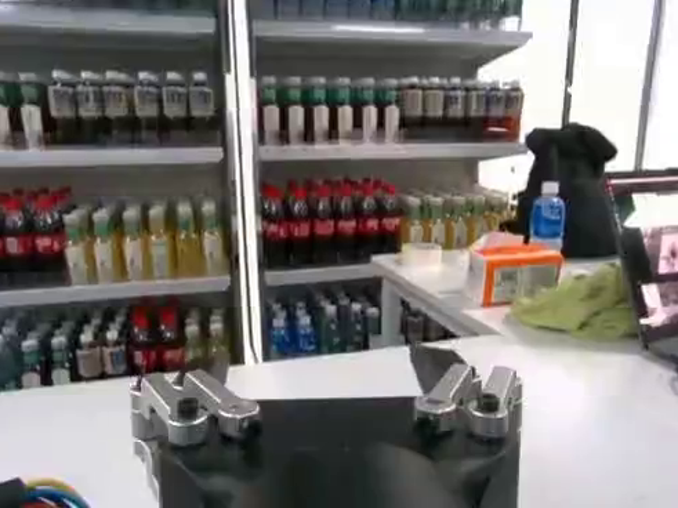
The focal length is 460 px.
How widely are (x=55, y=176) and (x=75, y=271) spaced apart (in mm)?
428

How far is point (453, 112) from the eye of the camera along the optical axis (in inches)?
57.06

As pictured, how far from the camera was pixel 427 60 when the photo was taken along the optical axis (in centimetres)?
163.7

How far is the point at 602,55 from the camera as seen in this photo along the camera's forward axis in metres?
2.234

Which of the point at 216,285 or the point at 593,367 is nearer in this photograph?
the point at 593,367

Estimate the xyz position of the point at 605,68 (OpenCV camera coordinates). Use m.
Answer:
(1.264, -0.882, 2.252)

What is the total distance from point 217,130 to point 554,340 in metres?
1.011

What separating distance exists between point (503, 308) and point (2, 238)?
1.221 meters

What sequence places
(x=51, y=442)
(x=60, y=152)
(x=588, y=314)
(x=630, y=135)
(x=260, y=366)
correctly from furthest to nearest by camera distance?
(x=630, y=135), (x=60, y=152), (x=588, y=314), (x=260, y=366), (x=51, y=442)

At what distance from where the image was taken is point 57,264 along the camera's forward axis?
46.99 inches

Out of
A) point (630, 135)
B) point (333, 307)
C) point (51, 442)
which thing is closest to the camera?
point (51, 442)

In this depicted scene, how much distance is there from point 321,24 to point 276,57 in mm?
259

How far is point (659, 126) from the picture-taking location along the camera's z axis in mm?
2369

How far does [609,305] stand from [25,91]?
1369mm

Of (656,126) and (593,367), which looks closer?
(593,367)

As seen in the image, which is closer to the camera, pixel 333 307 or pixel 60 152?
pixel 60 152

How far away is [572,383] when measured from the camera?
54.0 centimetres

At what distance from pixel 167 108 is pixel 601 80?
6.707ft

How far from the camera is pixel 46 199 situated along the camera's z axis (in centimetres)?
121.5

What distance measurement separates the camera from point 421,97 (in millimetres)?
1410

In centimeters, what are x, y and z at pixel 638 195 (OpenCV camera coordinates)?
(42.9, -8.4, 67.8)

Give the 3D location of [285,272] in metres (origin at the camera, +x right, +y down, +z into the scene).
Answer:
(-0.157, 0.054, 1.308)

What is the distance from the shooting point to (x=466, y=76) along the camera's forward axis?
1.767m
